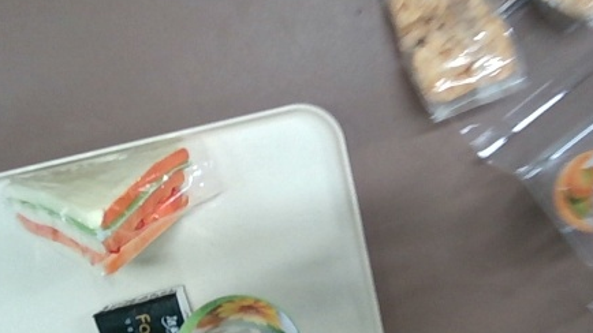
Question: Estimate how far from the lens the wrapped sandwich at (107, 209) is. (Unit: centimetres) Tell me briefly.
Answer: Estimated at 33.3 cm.

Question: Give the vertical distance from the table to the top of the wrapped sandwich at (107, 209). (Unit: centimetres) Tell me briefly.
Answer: It reaches 10.6 cm.

